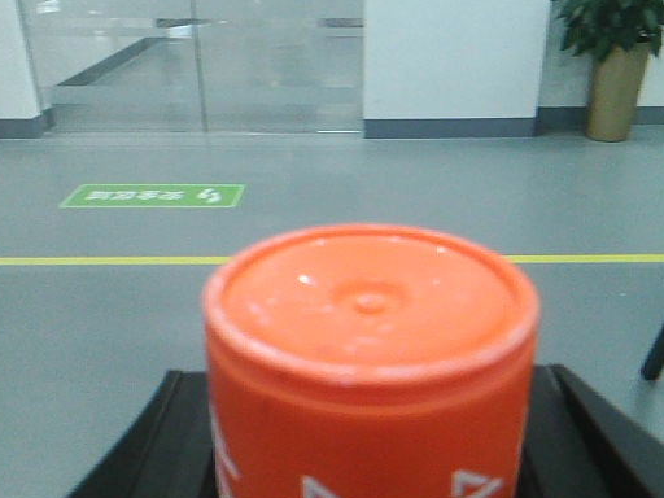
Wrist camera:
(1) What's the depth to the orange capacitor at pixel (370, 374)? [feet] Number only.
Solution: 0.2
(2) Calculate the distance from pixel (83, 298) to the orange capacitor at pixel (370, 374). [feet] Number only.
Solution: 7.1
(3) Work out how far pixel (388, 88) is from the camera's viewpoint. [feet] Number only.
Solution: 11.4
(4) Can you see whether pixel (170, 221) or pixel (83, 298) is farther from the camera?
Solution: pixel (170, 221)
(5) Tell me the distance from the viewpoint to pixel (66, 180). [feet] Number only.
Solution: 10.1
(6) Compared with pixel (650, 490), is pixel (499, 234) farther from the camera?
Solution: Yep.
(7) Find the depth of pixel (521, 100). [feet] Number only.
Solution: 11.4
